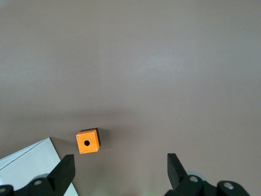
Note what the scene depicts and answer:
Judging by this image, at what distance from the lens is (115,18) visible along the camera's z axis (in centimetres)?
60.8

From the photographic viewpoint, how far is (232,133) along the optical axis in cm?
64.8

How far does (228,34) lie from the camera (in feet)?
1.993

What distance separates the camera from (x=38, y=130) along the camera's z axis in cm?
65.8

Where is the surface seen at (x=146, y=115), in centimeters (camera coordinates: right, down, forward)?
(6.2, 6.8, 64.6)

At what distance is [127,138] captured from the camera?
657 millimetres

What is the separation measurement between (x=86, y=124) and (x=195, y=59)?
0.511 meters

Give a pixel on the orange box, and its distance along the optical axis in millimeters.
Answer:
[87, 142], 605 millimeters

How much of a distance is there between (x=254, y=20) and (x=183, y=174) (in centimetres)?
74.1

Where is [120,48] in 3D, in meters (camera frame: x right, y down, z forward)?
(-0.043, -0.196, 0.620)

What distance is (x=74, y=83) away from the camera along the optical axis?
63.7 cm

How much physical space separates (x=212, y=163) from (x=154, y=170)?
0.809 ft

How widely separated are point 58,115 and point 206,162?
0.651 meters

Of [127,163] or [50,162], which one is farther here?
[127,163]

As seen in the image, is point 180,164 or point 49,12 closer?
point 180,164

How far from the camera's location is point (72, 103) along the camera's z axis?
646mm

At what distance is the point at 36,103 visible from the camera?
64.7cm

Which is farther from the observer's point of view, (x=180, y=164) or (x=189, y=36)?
(x=189, y=36)
